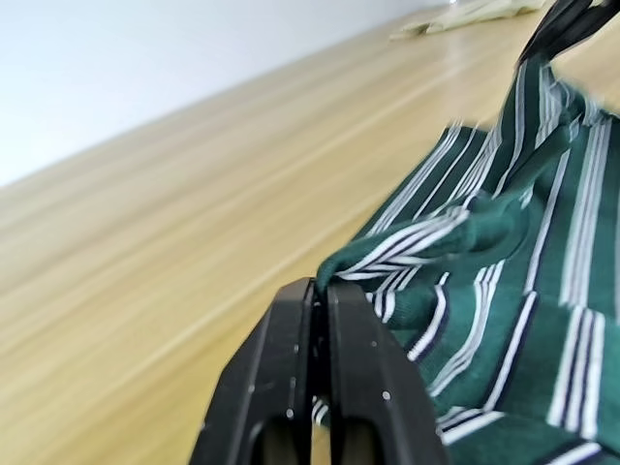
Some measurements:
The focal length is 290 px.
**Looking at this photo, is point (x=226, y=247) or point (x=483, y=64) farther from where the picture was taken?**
Point (x=483, y=64), I'd say.

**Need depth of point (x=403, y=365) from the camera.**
59 millimeters from the camera.

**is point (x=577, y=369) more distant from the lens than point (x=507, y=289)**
No.

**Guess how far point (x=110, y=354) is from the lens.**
Estimated at 197 millimeters.

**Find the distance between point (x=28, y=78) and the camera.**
Estimated at 470 millimeters.

